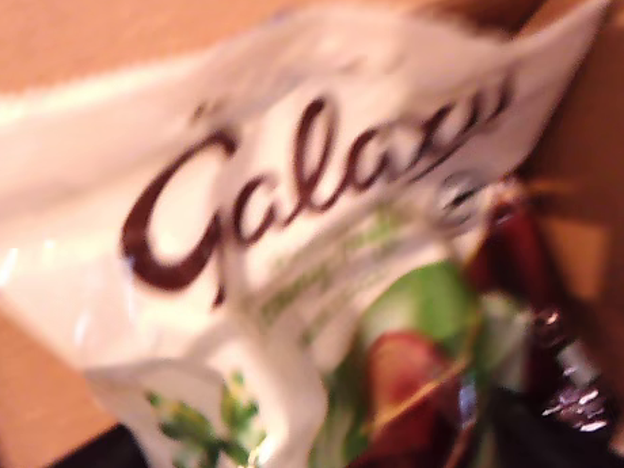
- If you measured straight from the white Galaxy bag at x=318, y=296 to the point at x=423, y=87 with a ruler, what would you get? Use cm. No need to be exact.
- 4 cm.
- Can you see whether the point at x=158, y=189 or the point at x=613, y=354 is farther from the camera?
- The point at x=613, y=354.
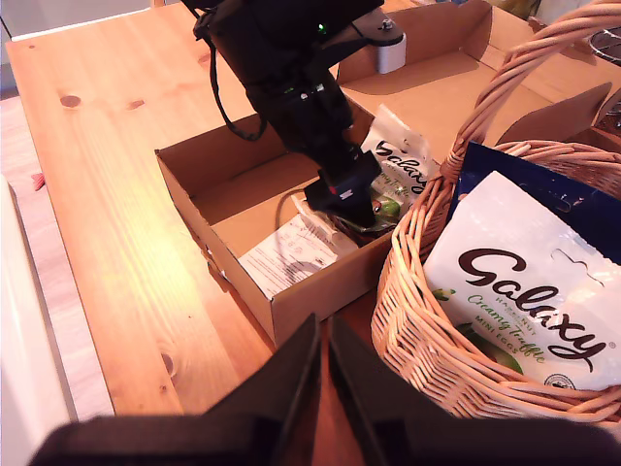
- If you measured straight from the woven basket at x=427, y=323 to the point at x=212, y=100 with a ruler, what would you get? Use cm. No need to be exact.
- 44 cm.
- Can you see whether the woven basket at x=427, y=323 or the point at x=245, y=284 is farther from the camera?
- The point at x=245, y=284.
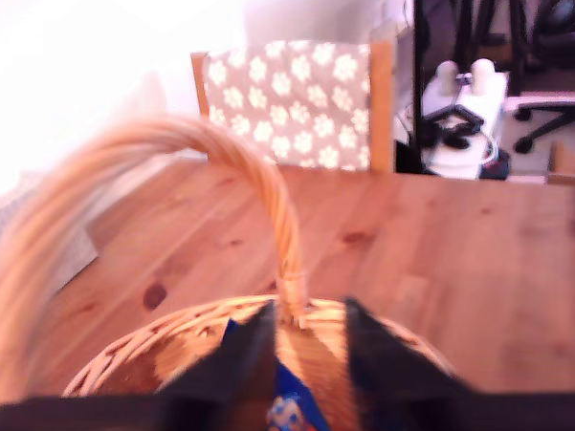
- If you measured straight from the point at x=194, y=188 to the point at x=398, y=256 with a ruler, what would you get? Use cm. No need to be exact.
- 34 cm.
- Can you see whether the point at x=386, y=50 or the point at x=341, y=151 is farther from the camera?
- The point at x=341, y=151.
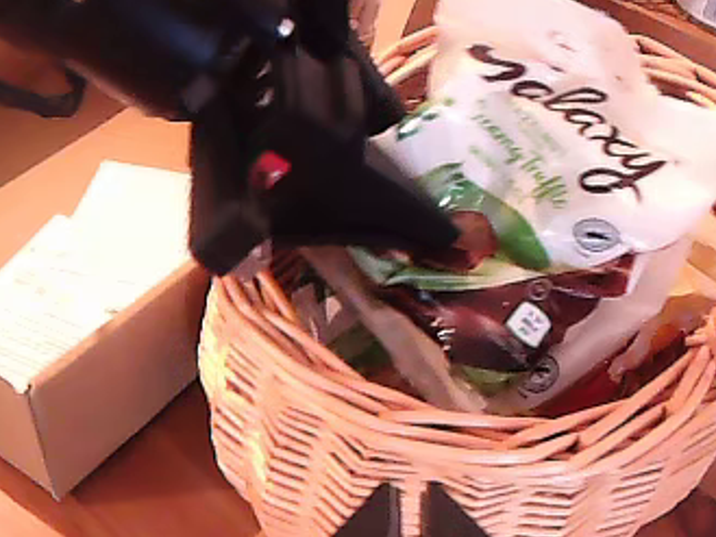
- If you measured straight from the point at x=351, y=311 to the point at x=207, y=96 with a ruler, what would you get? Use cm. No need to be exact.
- 8 cm.
